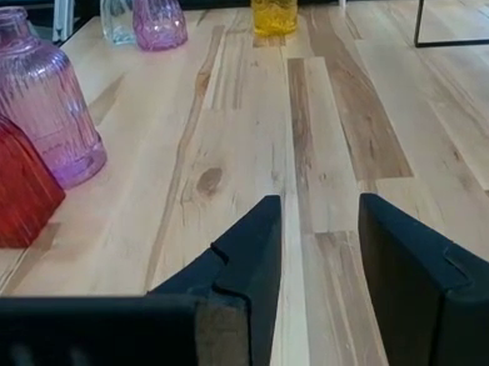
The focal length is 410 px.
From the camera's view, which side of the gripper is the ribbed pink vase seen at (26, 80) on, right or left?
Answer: left
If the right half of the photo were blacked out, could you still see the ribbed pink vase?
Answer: yes
